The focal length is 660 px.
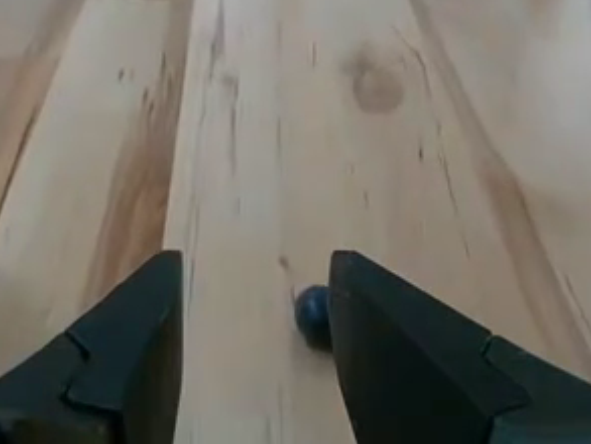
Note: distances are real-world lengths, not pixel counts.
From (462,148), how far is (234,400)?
108 millimetres

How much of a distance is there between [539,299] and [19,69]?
6.74 inches

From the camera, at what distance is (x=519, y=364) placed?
7.3 cm

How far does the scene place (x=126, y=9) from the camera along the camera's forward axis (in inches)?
9.65

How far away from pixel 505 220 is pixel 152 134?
0.101 meters

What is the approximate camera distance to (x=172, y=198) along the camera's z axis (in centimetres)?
17.3

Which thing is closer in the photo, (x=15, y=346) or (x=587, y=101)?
(x=15, y=346)

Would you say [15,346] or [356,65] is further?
[356,65]

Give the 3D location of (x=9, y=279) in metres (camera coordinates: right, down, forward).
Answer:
(-0.067, 0.014, 0.148)

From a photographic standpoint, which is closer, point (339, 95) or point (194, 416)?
point (194, 416)

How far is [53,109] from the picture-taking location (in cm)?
19.5

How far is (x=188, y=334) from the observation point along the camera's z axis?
14.4 centimetres

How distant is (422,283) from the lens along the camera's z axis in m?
0.163

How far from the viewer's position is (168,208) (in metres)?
0.171

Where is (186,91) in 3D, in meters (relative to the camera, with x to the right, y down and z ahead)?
(-0.036, -0.042, 0.209)

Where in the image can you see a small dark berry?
[313, 315]

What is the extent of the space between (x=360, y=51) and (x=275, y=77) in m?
0.037

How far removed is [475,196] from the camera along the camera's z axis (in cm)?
18.7
